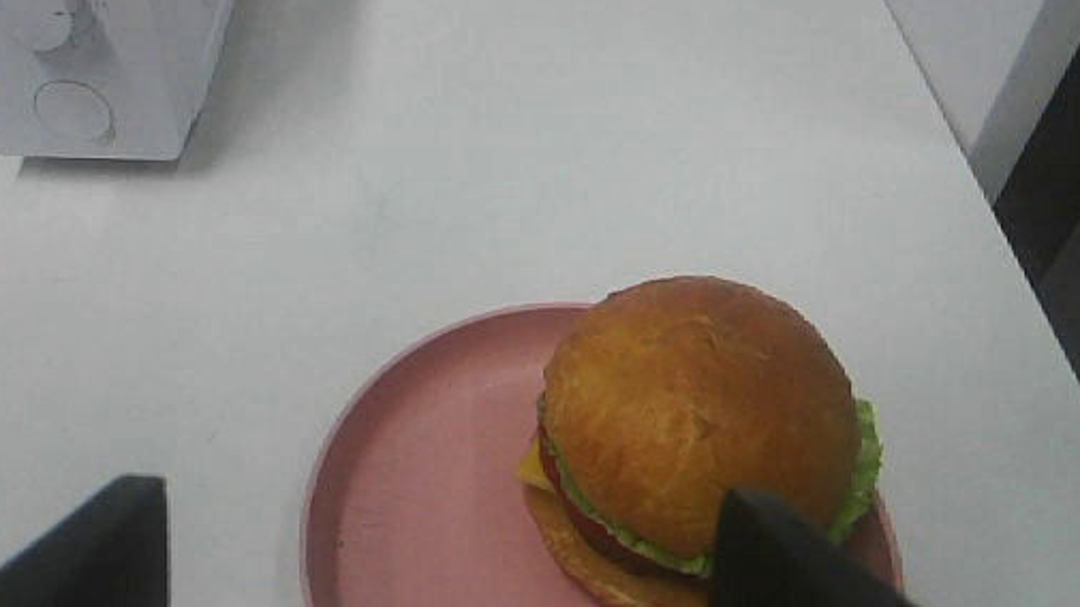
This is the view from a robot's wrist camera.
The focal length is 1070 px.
Wiping the photo from its right edge toward its left edge, which gets reached sooner, the round button at pixel (73, 110) or the burger?
the burger
Seen from the camera, is the motion left or right when the hand shifts sideways from where the round button at pixel (73, 110) is to where the burger is?
right
Someone says the round button at pixel (73, 110) is farther from the camera than the burger. Are they right?
yes
If this photo were converted to a disparity image with closer points shown lighter, which would be darker, the round button at pixel (73, 110) or the burger?
the round button
